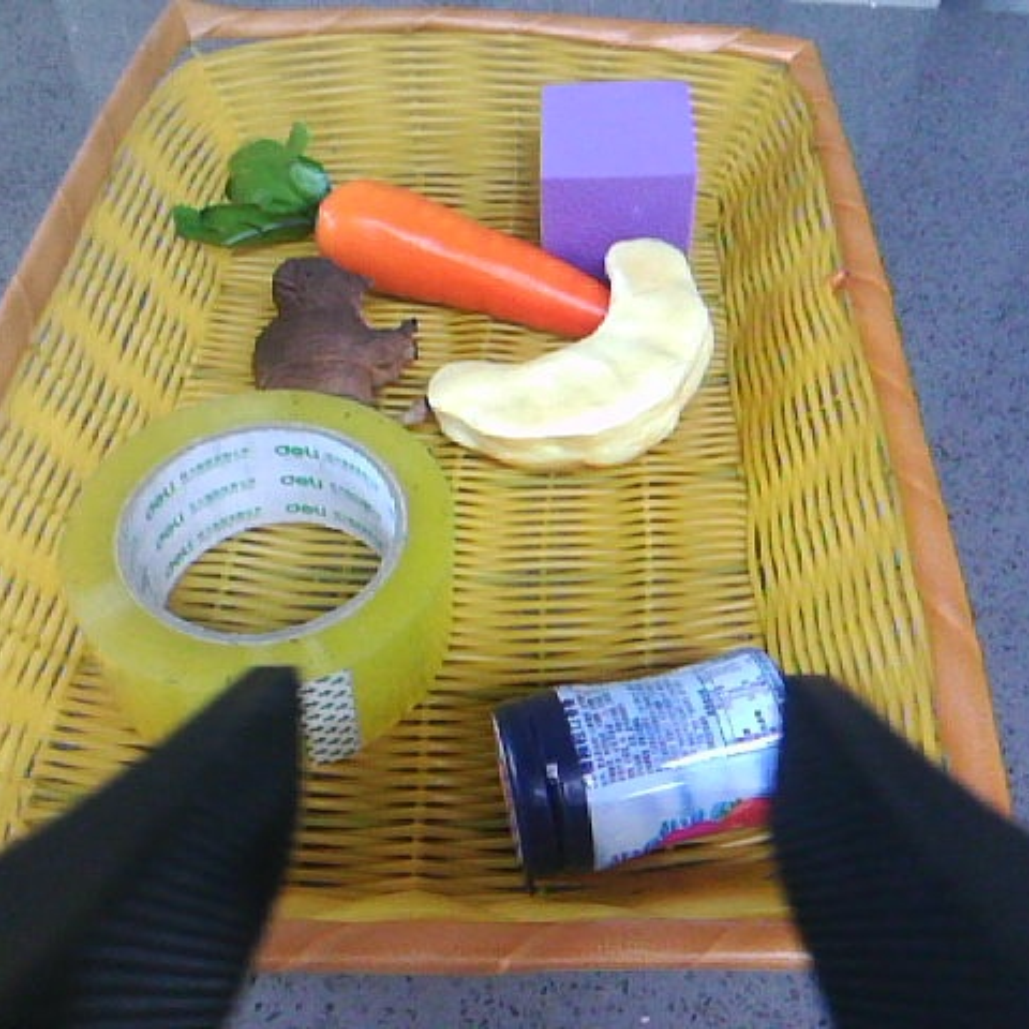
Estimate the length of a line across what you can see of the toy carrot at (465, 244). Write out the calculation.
True size ~ 15.4 cm
Edges: (231, 177), (598, 282)
Apparent size = sqrt((598 - 231)**2 + (282 - 177)**2) = 382 px
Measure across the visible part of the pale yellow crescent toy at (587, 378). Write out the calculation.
True size ~ 9.5 cm
Edges: (483, 452), (700, 299)
Apparent size = sqrt((700 - 483)**2 + (452 - 299)**2) = 266 px
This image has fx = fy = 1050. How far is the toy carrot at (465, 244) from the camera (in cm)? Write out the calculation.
Distance from the camera = focal length * true size / apparent size = 1050 * 15.4 / 382 = 42.3 cm
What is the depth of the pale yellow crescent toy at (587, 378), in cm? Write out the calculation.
Distance from the camera = focal length * true size / apparent size = 1050 * 9.5 / 266 = 37.5 cm
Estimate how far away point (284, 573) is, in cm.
35.2
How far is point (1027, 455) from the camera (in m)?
0.407
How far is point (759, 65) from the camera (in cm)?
45.6
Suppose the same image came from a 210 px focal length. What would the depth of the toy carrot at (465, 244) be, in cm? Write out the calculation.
Distance from the camera = focal length * true size / apparent size = 210 * 15.4 / 382 = 8.5 cm
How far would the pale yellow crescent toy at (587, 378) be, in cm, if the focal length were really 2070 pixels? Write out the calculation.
Distance from the camera = focal length * true size / apparent size = 2070 * 9.5 / 266 = 73.9 cm
